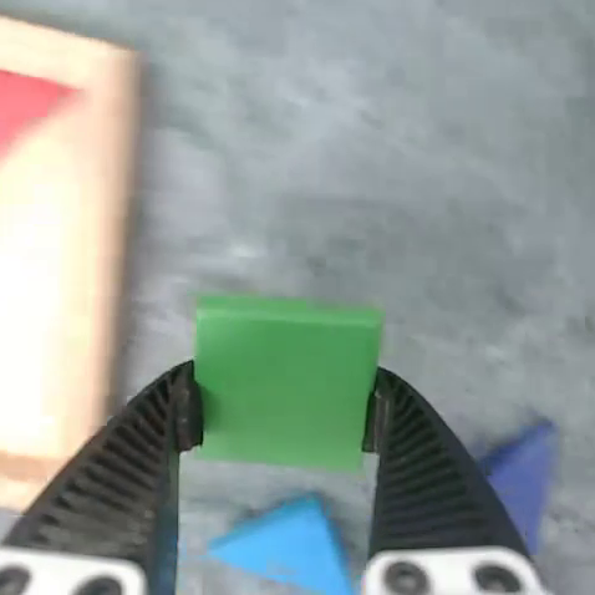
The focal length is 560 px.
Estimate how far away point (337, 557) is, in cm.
16.3
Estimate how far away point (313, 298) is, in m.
0.146
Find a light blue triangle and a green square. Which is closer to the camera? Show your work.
Light blue triangle: at (290, 545), depth ≈ 16.1 cm
Green square: at (284, 367), depth ≈ 12.0 cm
Compare the depths: 12.0 < 16.1
Closer to the camera: green square
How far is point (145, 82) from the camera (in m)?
0.129
